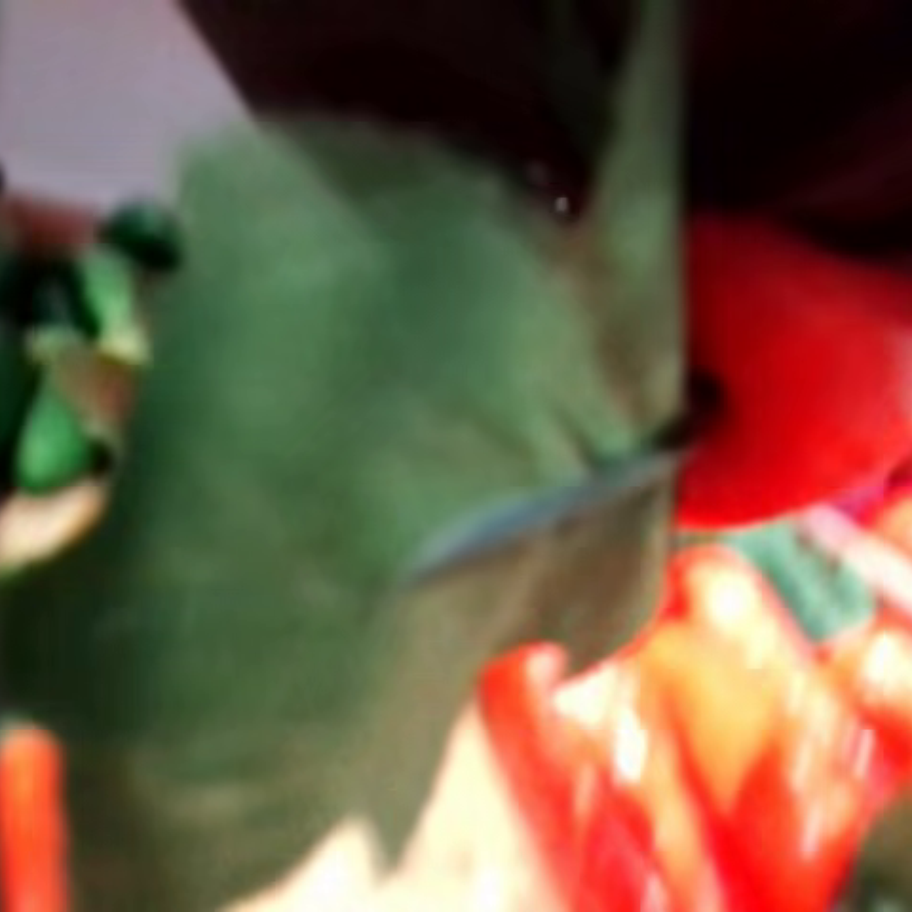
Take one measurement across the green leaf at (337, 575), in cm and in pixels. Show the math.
Actual span ~ 9.6 cm
Edges: (327, 829), (355, 128)
Apparent span = sqrt((355 - 327)**2 + (829 - 128)**2) = 702 px
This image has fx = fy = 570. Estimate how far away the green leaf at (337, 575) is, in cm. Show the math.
Depth = focal length * actual span / apparent span = 570 * 9.6 / 702 = 7.8 cm
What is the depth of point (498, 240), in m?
0.07
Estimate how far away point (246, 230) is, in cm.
7.0
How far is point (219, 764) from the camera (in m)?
0.08
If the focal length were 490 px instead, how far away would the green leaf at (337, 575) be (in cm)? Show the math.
Depth = focal length * actual span / apparent span = 490 * 9.6 / 702 = 6.7 cm
